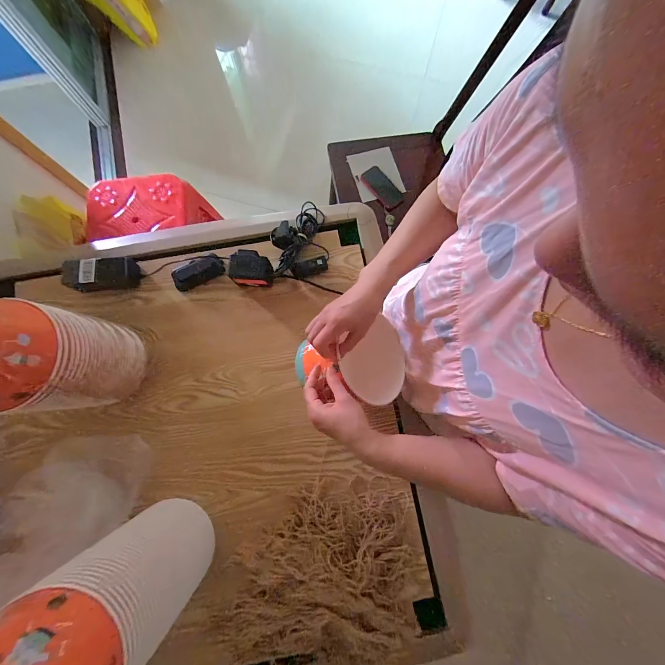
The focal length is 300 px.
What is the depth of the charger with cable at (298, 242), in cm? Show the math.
Opposite edges: (317, 206), (274, 275)
Actual size across the view ≈ 17.6 cm
Size in pixels = √((317 - 274)² + (275 - 206)²) = 81 px
Distance from the camera = focal length · actual size / size in pixels = 300 · 17.6 / 81 = 65.2 cm
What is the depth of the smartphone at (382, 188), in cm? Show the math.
Opposite edges: (367, 169), (398, 206)
Actual size across the view ≈ 17.1 cm
Size in pixels = √((398 - 367)² + (206 - 169)²) = 48 px
Distance from the camera = focal length · actual size / size in pixels = 300 · 17.1 / 48 = 106.9 cm
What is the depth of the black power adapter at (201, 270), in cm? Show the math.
Opposite edges: (173, 282), (223, 261)
Actual size across the view ≈ 11.6 cm
Size in pixels = √((223 - 173)² + (282 - 261)²) = 54 px
Distance from the camera = focal length · actual size / size in pixels = 300 · 11.6 / 54 = 64.4 cm
